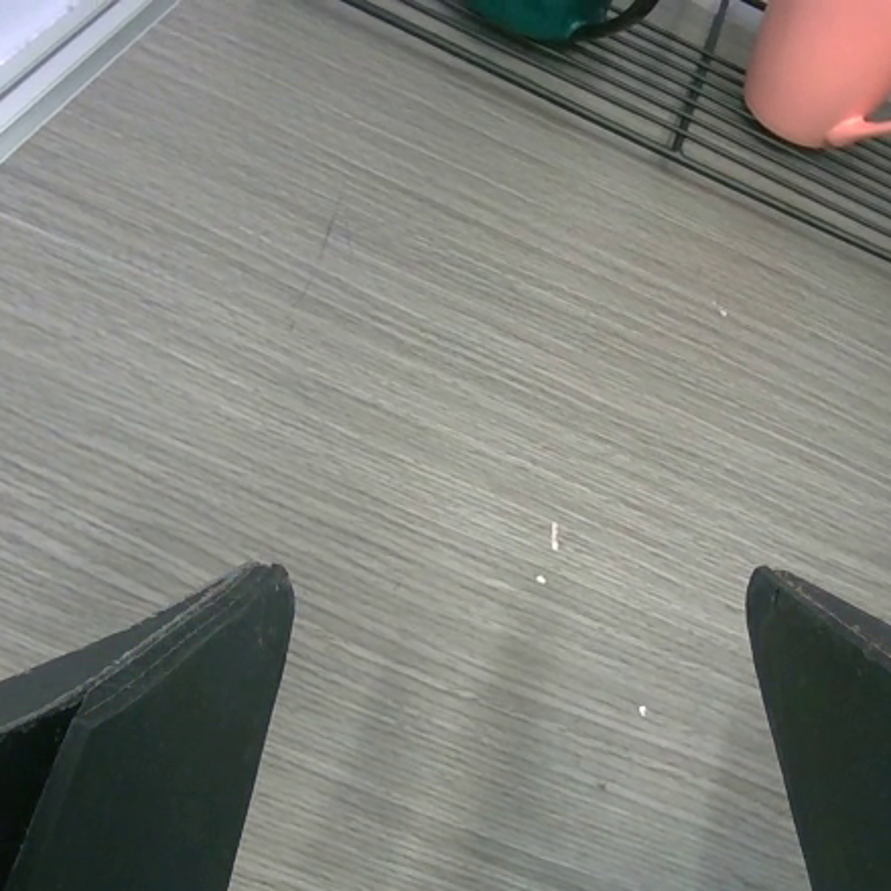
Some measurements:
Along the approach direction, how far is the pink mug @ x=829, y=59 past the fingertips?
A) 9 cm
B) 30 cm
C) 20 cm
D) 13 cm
B)
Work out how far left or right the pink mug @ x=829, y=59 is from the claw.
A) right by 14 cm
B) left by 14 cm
A)
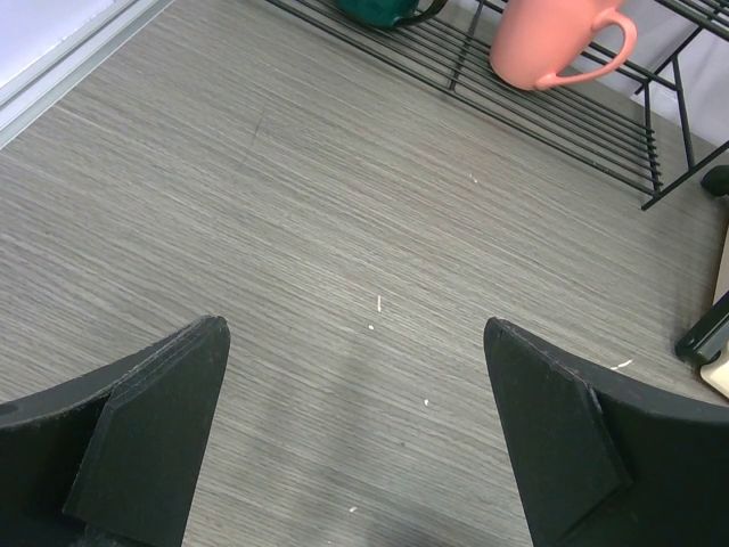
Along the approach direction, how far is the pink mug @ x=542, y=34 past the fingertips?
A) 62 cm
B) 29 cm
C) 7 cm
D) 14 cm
B)
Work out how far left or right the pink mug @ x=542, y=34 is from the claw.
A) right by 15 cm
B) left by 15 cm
A)
